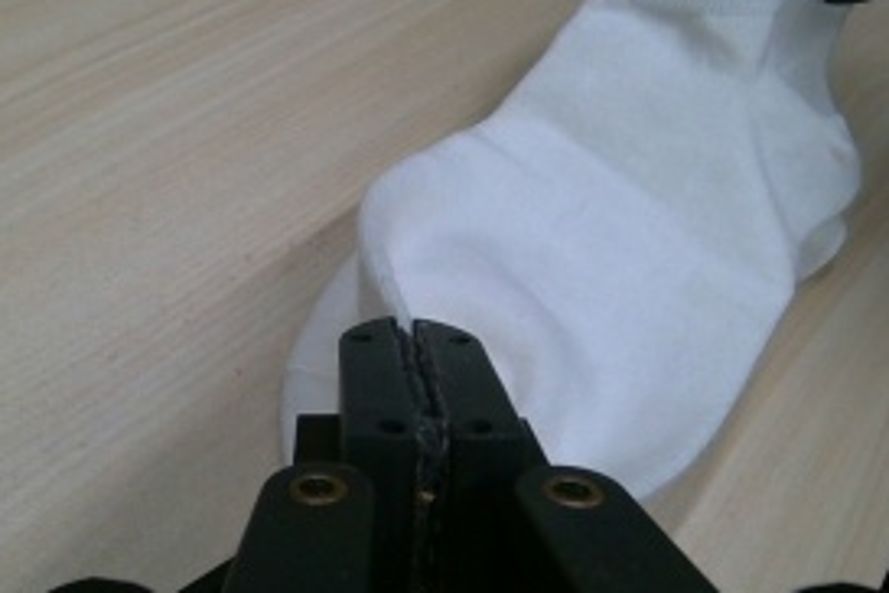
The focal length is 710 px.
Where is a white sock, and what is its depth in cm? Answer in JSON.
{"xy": [607, 229], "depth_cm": 16.7}
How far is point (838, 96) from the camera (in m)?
0.26
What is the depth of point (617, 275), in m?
0.16
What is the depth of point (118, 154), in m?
0.17
